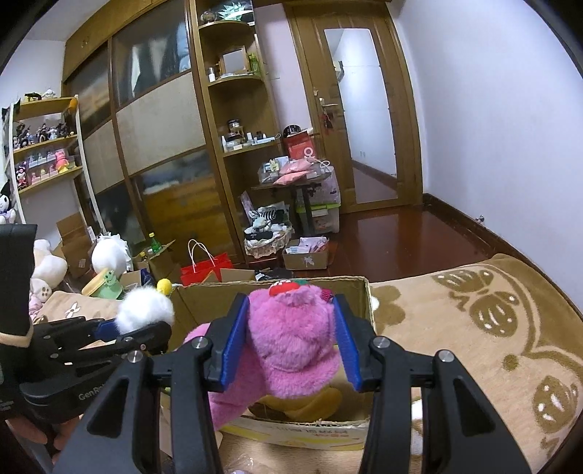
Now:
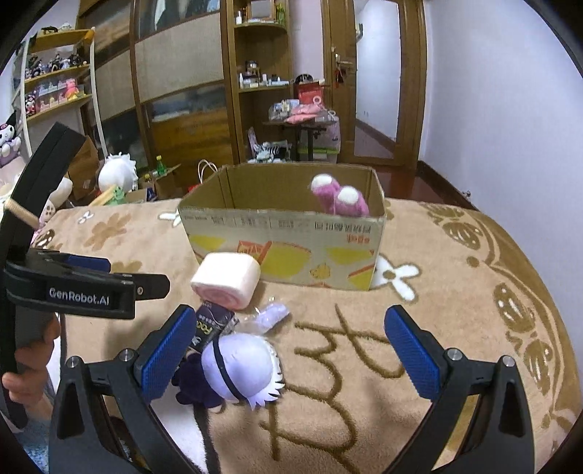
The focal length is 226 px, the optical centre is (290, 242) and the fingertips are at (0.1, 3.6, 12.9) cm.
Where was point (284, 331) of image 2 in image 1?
out of view
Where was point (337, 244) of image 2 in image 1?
[302, 436]
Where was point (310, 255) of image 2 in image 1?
[270, 436]
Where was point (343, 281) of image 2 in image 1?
[326, 448]
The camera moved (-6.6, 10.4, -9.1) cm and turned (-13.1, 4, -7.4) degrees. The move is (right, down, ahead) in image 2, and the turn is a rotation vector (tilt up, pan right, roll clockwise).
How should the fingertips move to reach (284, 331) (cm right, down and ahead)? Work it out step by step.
Match in image 1: out of view, so can't triangulate
Estimated depth: about 23.6 cm
Right of the camera: about -0.7 cm
Down from the camera: about 9.9 cm
From the fingertips = (right, down, depth) - fingertips = (-0.7, 9.9, 23.6) - (0.1, 3.6, 12.9) = (-0.8, 6.3, 10.7) cm
Is that point where the fingertips would close? no
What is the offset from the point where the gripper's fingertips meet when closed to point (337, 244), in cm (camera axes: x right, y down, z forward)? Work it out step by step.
Match in image 1: (302, 436)
Lens distortion: too large to triangulate
Estimated depth: about 23.3 cm
Right of the camera = (x - centre x) * depth / focal length = (337 - 290) * 23.3 / 226 = 4.8 cm
Down from the camera = (y - centre y) * depth / focal length = (244 - 242) * 23.3 / 226 = 0.2 cm
From the fingertips = (right, down, depth) - fingertips = (4.8, 0.2, 23.3) - (0.1, 3.6, 12.9) = (4.7, -3.4, 10.4) cm
Is that point where the fingertips would close? no
